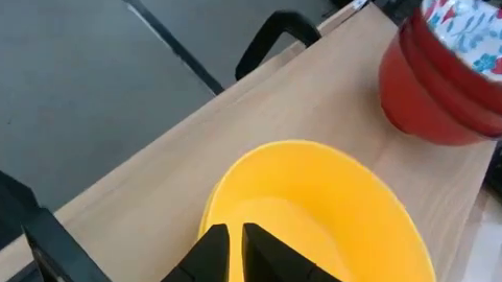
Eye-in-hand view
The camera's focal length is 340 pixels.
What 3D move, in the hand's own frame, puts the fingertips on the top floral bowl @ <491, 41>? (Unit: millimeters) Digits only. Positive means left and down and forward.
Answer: (-221, -70, 200)
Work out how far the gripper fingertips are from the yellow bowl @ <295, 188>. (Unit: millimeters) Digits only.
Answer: 98
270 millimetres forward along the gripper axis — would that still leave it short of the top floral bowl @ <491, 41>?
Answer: No.
